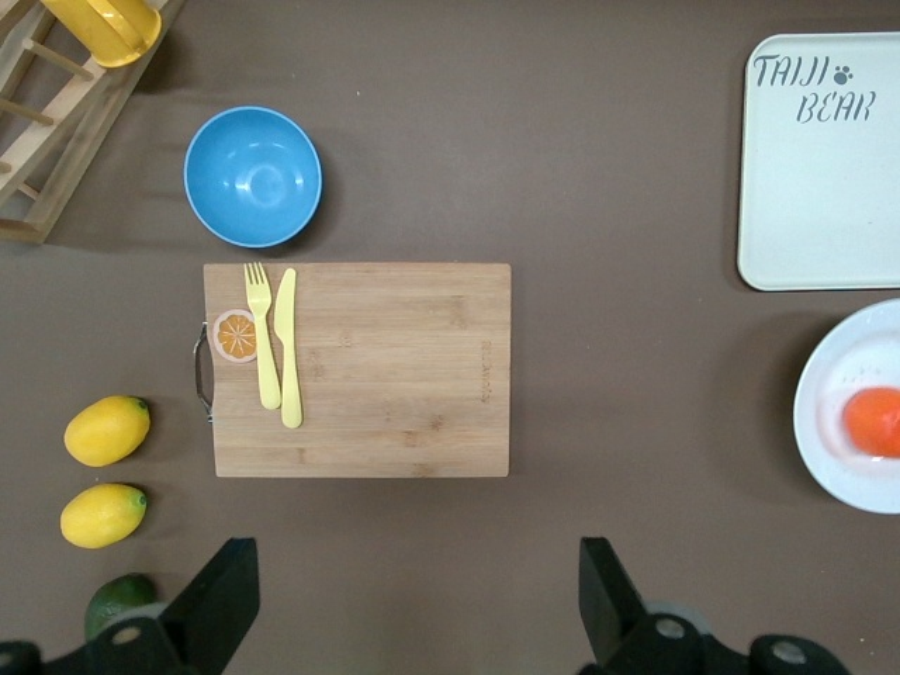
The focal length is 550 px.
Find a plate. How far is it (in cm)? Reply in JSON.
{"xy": [820, 162], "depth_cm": 58.4}
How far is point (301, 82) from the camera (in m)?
0.564
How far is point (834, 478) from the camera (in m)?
0.618
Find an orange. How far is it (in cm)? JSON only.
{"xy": [232, 329], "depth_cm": 58.2}
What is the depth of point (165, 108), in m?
0.565
